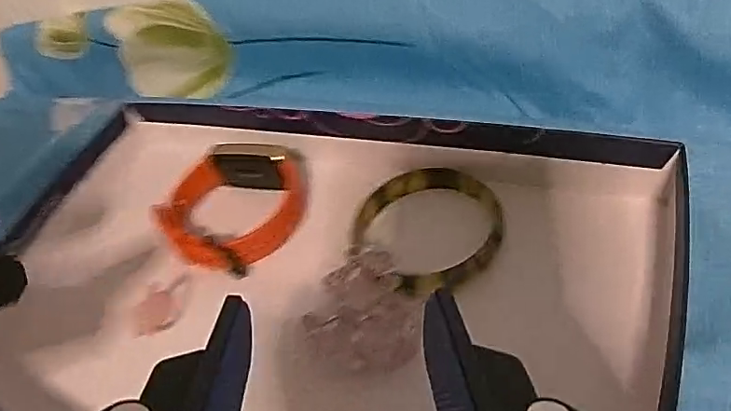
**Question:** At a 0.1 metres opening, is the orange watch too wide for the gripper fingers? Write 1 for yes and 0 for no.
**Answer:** 0

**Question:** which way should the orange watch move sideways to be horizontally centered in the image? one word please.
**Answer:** Right

